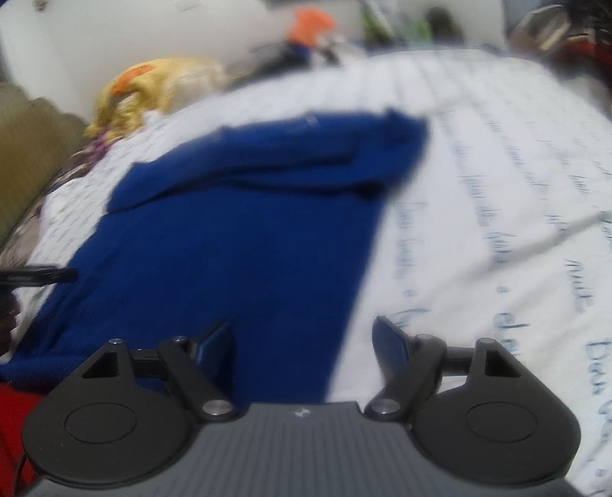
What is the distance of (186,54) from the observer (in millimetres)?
1725

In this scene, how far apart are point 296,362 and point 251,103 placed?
624 mm

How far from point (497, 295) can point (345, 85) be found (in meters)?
0.540

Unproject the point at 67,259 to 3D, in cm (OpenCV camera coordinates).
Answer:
(-37.5, 0.3, 34.4)

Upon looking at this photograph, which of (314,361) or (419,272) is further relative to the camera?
(419,272)

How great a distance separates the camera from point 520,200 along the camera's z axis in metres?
0.190

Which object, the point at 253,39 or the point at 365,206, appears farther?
the point at 253,39

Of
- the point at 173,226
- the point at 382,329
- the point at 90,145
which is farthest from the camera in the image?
the point at 90,145

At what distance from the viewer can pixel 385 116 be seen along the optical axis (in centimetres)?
31.3

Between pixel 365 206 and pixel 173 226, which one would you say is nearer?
pixel 365 206

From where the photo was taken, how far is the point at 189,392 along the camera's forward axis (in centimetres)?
6.1

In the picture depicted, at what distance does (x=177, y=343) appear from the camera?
9.0 centimetres

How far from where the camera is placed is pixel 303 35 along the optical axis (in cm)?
125.6

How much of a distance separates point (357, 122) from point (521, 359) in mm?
315

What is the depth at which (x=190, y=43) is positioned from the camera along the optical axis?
166.5cm

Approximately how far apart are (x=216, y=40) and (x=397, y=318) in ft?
8.079

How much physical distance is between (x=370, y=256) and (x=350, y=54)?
2.951ft

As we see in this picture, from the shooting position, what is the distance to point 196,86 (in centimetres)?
82.6

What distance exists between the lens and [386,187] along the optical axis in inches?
9.24

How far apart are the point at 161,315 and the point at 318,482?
20.5 cm

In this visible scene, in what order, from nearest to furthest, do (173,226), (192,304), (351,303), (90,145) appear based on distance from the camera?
1. (351,303)
2. (192,304)
3. (173,226)
4. (90,145)

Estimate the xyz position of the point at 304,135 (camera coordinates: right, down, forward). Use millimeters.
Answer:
(2, -143, 318)

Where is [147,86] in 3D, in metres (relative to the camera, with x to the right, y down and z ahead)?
(-0.608, -0.668, 0.857)
